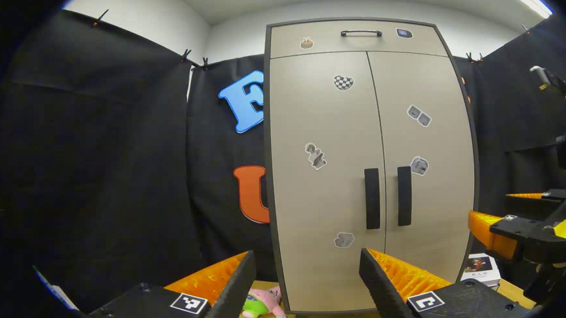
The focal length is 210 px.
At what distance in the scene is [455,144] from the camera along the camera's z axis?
0.35 metres

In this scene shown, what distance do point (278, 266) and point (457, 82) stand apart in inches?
28.12

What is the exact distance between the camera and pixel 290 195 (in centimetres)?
44.4

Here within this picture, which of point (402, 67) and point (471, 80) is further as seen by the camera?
point (471, 80)

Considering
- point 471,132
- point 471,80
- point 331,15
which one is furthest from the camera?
point 331,15

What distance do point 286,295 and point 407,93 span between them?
0.67 metres

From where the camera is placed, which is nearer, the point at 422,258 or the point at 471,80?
the point at 422,258

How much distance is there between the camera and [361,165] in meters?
0.42

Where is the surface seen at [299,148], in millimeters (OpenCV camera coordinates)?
(35, -25, 446)

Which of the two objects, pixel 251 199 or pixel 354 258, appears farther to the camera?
pixel 251 199

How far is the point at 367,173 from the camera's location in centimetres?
40.1

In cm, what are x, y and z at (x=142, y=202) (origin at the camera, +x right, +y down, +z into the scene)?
(-58.8, 19.5, 69.6)

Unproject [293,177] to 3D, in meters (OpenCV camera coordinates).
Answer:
(0.023, 0.045, 0.445)

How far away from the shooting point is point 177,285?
8.6 centimetres

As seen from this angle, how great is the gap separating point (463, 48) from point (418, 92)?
1.25 meters

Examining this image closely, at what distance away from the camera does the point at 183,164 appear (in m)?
0.91

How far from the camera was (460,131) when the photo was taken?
0.35 meters

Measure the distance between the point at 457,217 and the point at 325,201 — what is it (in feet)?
1.08

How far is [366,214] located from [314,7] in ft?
5.50

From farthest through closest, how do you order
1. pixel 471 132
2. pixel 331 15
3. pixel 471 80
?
pixel 331 15 > pixel 471 80 > pixel 471 132

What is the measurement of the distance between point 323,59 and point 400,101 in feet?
0.73

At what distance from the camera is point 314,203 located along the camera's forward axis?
43.3 cm

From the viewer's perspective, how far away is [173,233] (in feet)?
2.58
